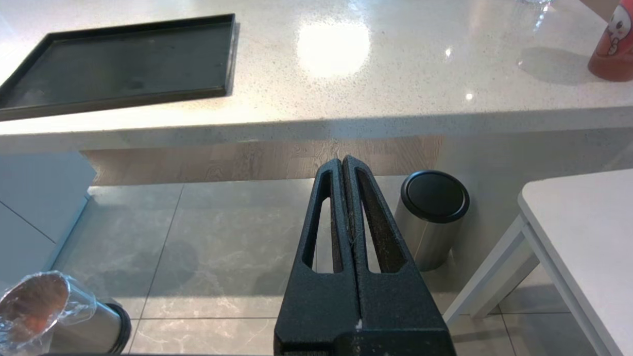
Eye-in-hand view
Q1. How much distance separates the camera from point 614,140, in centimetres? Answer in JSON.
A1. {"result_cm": 53.9}

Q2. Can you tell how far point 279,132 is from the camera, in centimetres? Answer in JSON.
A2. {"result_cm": 45.8}

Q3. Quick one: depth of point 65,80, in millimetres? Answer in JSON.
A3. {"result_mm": 539}

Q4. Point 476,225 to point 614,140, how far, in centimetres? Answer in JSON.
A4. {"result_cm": 51.9}

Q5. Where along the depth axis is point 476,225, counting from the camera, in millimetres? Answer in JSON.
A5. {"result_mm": 1014}

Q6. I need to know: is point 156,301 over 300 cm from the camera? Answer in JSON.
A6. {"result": false}

